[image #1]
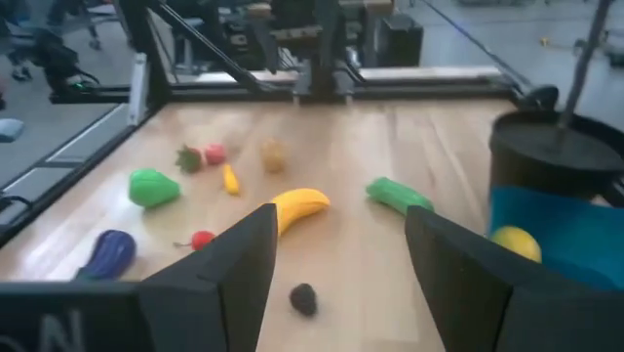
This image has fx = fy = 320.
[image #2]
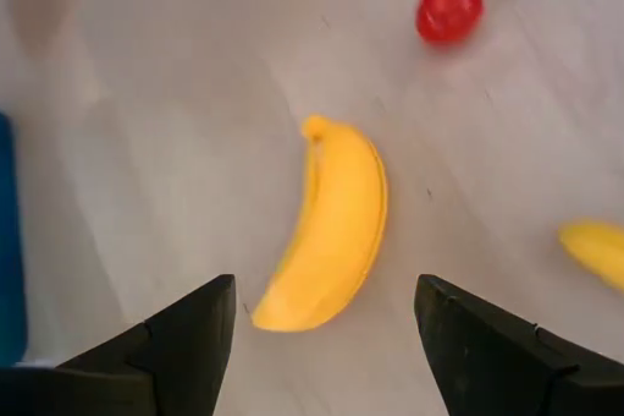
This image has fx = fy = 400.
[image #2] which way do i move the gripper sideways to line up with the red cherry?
Right
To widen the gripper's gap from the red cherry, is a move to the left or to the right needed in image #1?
Right
